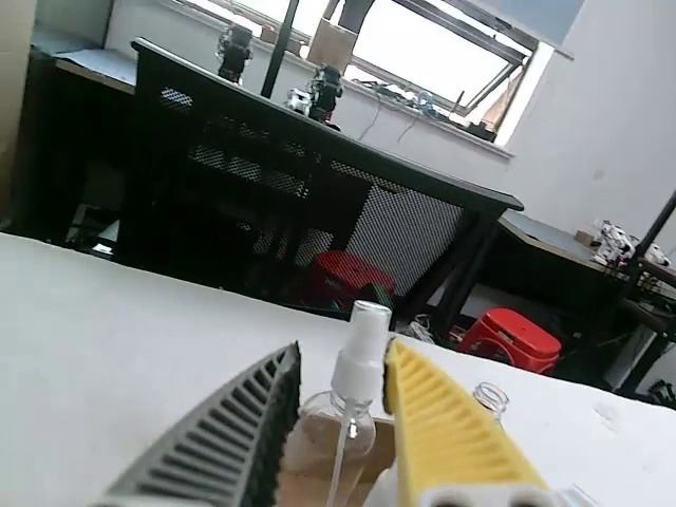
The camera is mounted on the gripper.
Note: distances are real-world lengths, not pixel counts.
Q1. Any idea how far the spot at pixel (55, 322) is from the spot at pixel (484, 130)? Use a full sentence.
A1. A string stretched from the spot at pixel (55, 322) to the spot at pixel (484, 130) would measure 1.94 m.

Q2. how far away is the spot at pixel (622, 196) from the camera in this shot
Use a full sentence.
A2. The camera is separated from the spot at pixel (622, 196) by 2.15 m.

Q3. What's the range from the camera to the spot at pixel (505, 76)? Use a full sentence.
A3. The spot at pixel (505, 76) lies at roughly 1.94 m from the camera.

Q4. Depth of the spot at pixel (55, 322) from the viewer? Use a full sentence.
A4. The spot at pixel (55, 322) sits 0.33 m from the camera.

